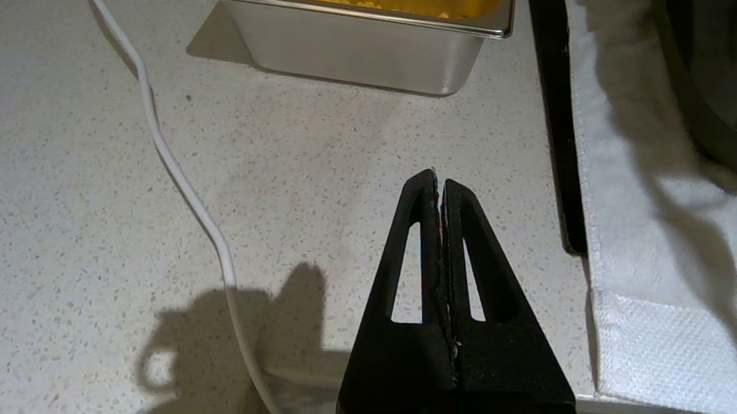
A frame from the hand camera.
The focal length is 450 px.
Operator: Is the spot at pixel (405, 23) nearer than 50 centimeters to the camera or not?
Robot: Yes
